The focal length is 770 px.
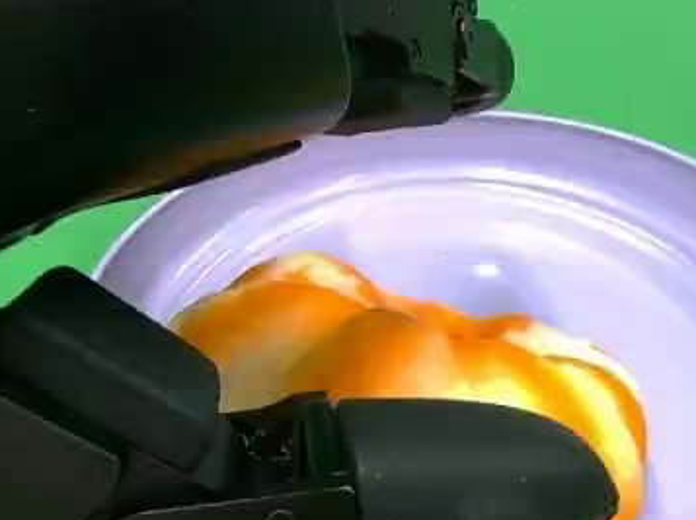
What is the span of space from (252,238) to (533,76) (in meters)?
0.179

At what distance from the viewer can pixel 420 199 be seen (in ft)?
0.852

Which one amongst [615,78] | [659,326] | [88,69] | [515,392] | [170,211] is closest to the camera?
[88,69]

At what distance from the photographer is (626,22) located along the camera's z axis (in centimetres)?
40.8

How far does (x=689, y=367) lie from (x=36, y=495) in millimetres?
167

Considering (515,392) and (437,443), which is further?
(515,392)

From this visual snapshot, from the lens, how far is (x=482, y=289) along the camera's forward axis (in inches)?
9.00

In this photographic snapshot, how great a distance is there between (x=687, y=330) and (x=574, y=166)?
0.071m

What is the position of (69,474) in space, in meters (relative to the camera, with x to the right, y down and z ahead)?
(-0.030, 0.023, 0.082)

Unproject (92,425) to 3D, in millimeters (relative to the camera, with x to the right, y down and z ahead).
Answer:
(-29, 19, 86)

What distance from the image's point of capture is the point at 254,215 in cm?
25.0

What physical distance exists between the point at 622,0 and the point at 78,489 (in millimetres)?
432

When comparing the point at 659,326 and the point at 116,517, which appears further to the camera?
the point at 659,326

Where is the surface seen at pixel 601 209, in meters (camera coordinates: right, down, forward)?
(0.081, -0.016, 0.245)

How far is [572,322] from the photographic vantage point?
0.214m

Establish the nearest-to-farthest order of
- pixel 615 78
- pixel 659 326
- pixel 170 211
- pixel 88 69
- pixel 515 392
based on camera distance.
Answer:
pixel 88 69, pixel 515 392, pixel 659 326, pixel 170 211, pixel 615 78

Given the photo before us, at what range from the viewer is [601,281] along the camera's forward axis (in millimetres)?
227

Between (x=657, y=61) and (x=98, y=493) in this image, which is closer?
(x=98, y=493)

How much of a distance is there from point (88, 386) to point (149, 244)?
0.143 m

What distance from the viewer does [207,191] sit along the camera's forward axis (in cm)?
24.5

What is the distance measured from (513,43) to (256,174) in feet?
0.640

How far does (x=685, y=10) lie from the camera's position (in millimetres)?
419

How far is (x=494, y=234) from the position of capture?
24.7cm
